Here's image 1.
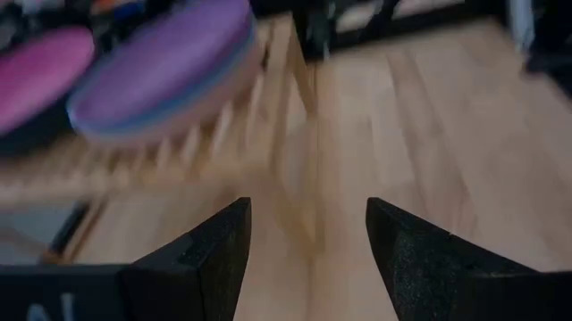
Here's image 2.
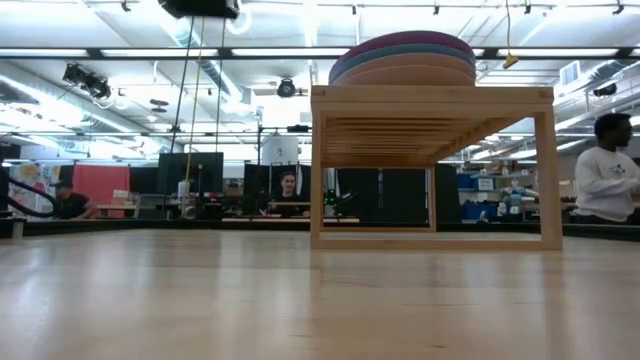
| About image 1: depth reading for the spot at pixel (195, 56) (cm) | 22.9 |
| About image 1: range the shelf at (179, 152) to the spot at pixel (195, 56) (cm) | 8.3 |
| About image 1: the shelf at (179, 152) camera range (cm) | 25.4 |
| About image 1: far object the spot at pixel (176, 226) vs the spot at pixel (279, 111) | spot at pixel (176, 226) |
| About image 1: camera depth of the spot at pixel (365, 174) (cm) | 38.9 |
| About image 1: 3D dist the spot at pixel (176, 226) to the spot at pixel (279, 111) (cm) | 27.4 |
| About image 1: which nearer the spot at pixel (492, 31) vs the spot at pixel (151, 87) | spot at pixel (151, 87) |
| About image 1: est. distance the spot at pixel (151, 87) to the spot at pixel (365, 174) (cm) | 27.7 |
